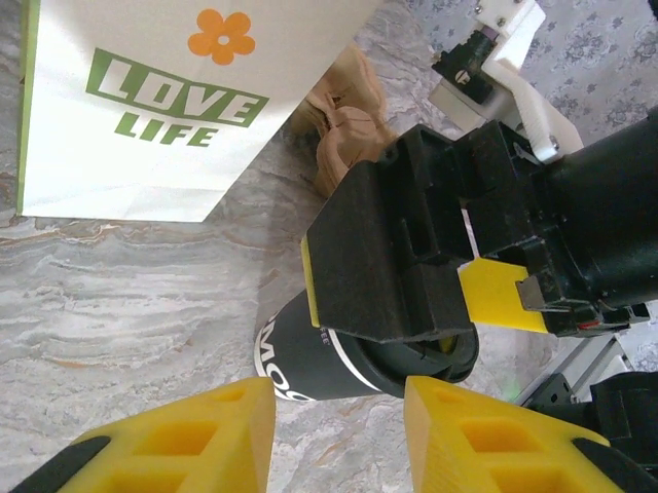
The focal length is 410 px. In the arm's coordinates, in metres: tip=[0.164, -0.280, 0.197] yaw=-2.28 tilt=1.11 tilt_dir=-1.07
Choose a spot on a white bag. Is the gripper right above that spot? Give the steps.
White bag: pixel (154, 100)
Where the gripper would land: (148, 452)
Error right in the picture ≈ -0.056 m
Error up in the picture ≈ 0.126 m
Picture right, in the arm's axes = (cos(yaw), sin(yaw)) = (cos(-2.28), sin(-2.28)) = (-0.651, -0.759)
Picture up, in the arm's axes = (-sin(yaw), cos(yaw)) = (0.759, -0.651)
Move = error right * picture right + error up * picture up = -0.056 * (-0.651, -0.759) + 0.126 * (0.759, -0.651) = (0.132, -0.040) m
New position = tip + move = (0.164, -0.280) + (0.132, -0.040) = (0.296, -0.320) m
Length of the move = sqrt(0.132^2 + (-0.040)^2) = 0.138 m
Lined up (within 0.02 m)? 0.138 >= 0.02, so no
